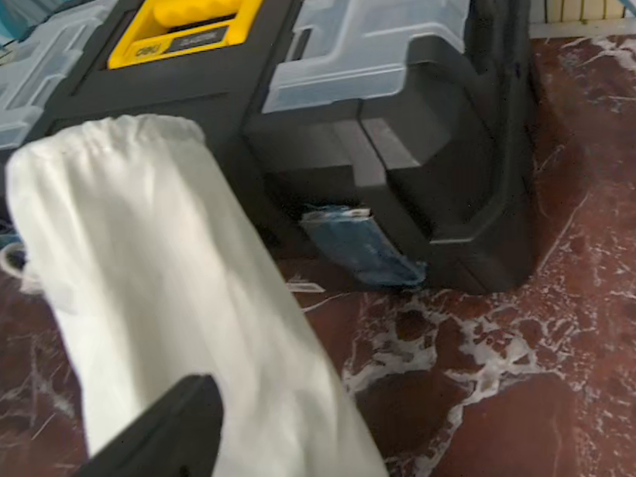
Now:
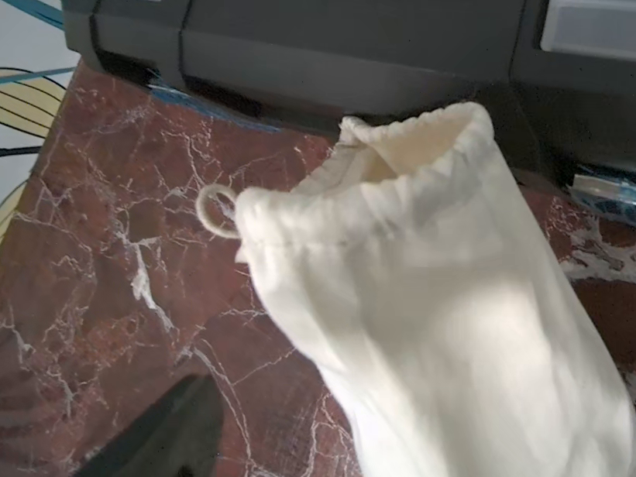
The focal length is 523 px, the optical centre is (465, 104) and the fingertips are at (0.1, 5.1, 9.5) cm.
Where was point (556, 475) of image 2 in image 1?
[248, 407]
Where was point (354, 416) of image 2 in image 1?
[71, 310]
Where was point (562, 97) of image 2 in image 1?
[270, 139]
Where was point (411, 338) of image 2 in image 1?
[108, 232]
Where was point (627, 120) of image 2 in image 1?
[308, 148]
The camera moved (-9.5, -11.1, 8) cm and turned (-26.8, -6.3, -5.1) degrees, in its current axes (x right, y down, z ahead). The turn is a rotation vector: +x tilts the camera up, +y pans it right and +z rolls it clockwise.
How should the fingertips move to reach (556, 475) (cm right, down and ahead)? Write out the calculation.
Same point in image 1: (248, 407)
Lens distortion: small
Corrected for the turn = (248, 407) rotated by (26.8, 6.3, 5.1) degrees = (324, 115)
Parallax in y = 115 - 475 = -360 px
Pixels from centre = 115 - 104 = 11 px
Depth = (focal length × move down - pixels from centre × move ahead) / parallax = (523 × (-11.1) - 11 × 8) / (-360) = (-5805.3 - 88) / (-360) = -5893.3 / (-360) = 16.4 cm
Right of the camera ≈ 2.9 cm
Down from the camera ≈ 10.9 cm
From the fingertips = (right, down, depth) - fingertips = (2.9, 10.9, 16.4) - (0.1, 5.1, 9.5) = (2.8, 5.8, 6.9) cm
If I closed now, would that point be between the fingertips? no
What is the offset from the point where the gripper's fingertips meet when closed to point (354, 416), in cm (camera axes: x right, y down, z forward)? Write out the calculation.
Same point in image 1: (71, 310)
Lens distortion: small
Corrected for the turn = (71, 310) rotated by (26.8, 6.3, 5.1) degrees = (167, 22)
Parallax in y = 22 - 416 = -394 px
Pixels from centre = 22 - 104 = -82 px
Depth = (focal length × move down - pixels from centre × move ahead) / parallax = (523 × (-11.1) - (-82) × 8) / (-394) = (-5805.3 - (-656)) / (-394) = -5149.3 / (-394) = 13.1 cm
Right of the camera ≈ -2.8 cm
Down from the camera ≈ 7.3 cm
From the fingertips = (right, down, depth) - fingertips = (-2.8, 7.3, 13.1) - (0.1, 5.1, 9.5) = (-2.9, 2.2, 3.6) cm
If I closed now, would that point be between the fingertips? no
